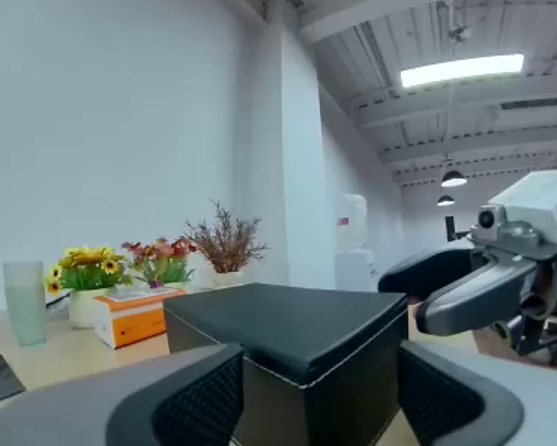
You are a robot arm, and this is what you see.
[request] What's the depth of the surface at (334, 42) in this frame (m)? Digits only.
[reply] 1.99
[request] What distance separates the box at pixel (293, 374) from the camera (m)? Digits only.
[reply] 0.08
[request] What's the range from the camera to the surface at (367, 47) (m)? Digits only.
[reply] 1.96
[request] Ranking the surface at (482, 108) and the surface at (280, 250) by distance from the camera, which comes out farther?
[reply] surface at (482, 108)
[request] Distance of the surface at (159, 304) from the lens (m)? Digits only.
[reply] 0.37
[request] Determine whether the surface at (485, 143) is positioned farther from the camera than the surface at (144, 192). (Y/N)
[reply] Y
[request] So how far is the surface at (367, 47) from the box at pixel (293, 374) (m)? Digits only.
[reply] 2.84
